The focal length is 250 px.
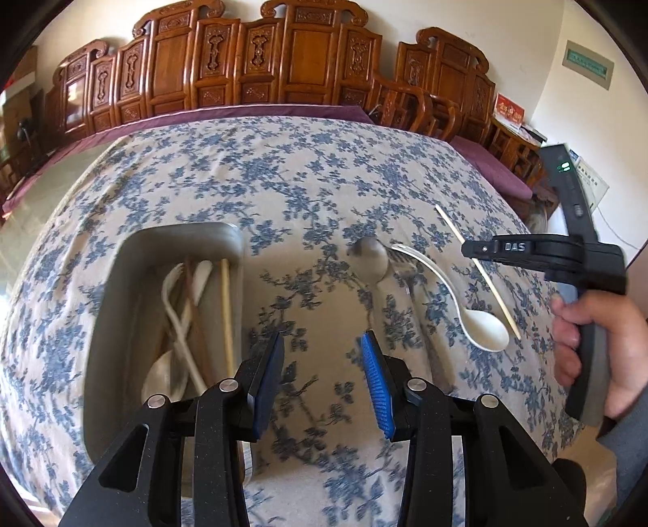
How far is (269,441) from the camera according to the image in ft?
0.50

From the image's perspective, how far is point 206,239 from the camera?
8.29 inches

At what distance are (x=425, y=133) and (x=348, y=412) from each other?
3.302 ft

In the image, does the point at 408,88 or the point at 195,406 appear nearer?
the point at 195,406

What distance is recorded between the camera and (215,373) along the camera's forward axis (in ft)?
0.57

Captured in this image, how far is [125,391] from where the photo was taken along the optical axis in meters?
0.14

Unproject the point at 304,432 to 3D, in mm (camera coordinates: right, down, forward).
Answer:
(-14, 117, 160)

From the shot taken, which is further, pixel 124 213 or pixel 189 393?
pixel 124 213

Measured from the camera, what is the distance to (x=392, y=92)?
2.590 ft

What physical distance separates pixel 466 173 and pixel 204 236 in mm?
595

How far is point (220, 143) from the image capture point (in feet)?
1.35

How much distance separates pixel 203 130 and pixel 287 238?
1.378ft

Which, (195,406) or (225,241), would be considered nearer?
(195,406)

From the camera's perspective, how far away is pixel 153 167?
345 millimetres

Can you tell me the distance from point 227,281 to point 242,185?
16.4 cm

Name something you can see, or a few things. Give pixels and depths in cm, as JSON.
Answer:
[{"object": "white spoon", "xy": [482, 324], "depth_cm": 23.1}]

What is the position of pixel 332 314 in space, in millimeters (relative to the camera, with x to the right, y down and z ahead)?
(8, 36, 227)

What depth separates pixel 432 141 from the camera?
612mm
